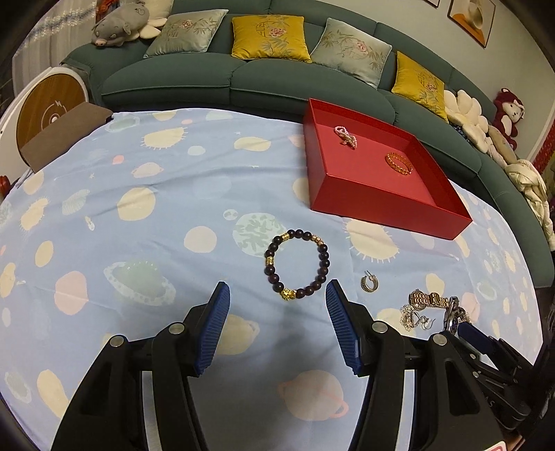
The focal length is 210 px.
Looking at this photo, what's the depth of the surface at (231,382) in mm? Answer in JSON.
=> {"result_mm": 118}
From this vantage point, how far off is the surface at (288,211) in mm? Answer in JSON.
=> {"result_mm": 217}
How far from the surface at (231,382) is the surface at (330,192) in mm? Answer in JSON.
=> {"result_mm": 181}
